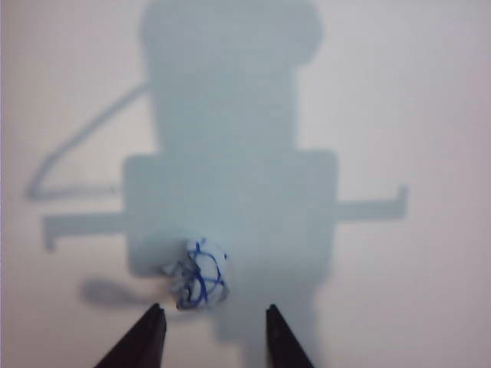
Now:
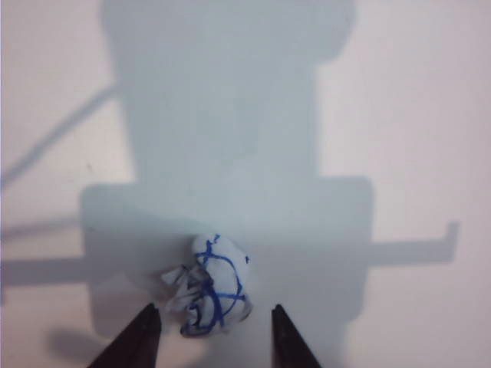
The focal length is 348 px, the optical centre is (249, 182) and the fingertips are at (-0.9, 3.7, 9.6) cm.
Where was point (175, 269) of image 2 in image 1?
[172, 264]
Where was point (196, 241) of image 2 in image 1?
[188, 242]
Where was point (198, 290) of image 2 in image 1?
[189, 277]
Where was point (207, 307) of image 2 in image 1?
[196, 286]
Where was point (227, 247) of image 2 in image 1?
[211, 247]
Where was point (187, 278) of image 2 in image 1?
[181, 269]
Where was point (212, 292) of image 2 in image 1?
[200, 277]
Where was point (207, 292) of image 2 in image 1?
[196, 276]
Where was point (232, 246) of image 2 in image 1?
[214, 246]
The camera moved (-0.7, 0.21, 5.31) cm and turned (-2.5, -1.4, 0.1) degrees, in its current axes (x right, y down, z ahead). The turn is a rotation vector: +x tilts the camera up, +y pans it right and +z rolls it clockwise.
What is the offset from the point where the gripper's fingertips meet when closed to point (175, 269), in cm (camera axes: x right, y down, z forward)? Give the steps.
Same point in image 1: (172, 264)
Lens distortion: small
Without the rotation = (172, 264) rotated by (2.5, 1.4, -0.1) degrees = (182, 248)
Disparity in y = 248 − 269 = -21 px
Pixels from centre = 248 − 182 = 66 px
Depth = (focal length × move down − pixels from centre × move ahead) / disparity = (348 × 0.21 − 66 × 5.31) / (-21) = (73.08 − 350.46) / (-21) = -277.38 / (-21) = 13.2 cm
Right of the camera = (x − centre x) × depth / focal length = (175 − 249) × 13.2 / 348 = -2.8 cm
Down from the camera = (y − centre y) × depth / focal length = (269 − 182) × 13.2 / 348 = 3.3 cm
Offset = (right, down, depth) − fingertips = (-2.8, 3.3, 13.2) − (-0.9, 3.7, 9.6) = (-1.9, -0.4, 3.6) cm
Would closing now pinch that exact spot? no
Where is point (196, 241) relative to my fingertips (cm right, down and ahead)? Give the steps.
Same point in image 1: (188, 242)
Lens distortion: small, but the parallax is too slight for a reliable depth
Depth by eye ≈ 13.2 cm
Right of the camera = (x − centre x) × depth / focal length = (196 − 249) × 13.2 / 348 = -2.0 cm
Down from the camera = (y − centre y) × depth / focal length = (241 − 182) × 13.2 / 348 = 2.2 cm
Offset = (right, down, depth) − fingertips = (-2.0, 2.2, 13.2) − (-0.9, 3.7, 9.6) = (-1.1, -1.5, 3.6) cm
Would closing now pinch that exact spot? no
